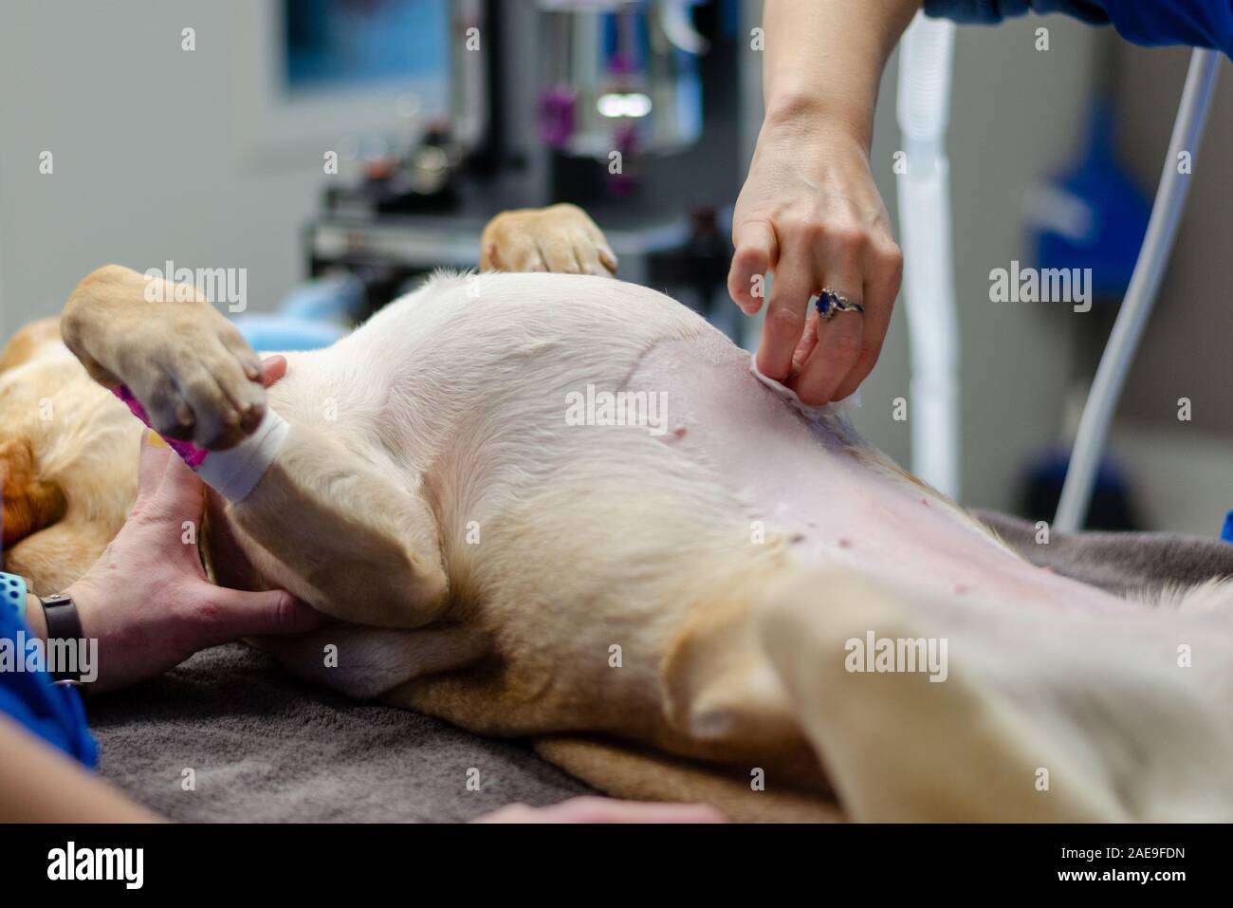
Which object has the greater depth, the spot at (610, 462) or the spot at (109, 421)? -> the spot at (109, 421)
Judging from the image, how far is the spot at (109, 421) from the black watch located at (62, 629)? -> about 22 centimetres
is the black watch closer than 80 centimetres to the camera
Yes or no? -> no
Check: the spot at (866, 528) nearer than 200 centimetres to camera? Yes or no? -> yes
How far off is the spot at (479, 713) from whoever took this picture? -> about 108 centimetres
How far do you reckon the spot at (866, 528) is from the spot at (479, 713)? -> about 26 centimetres
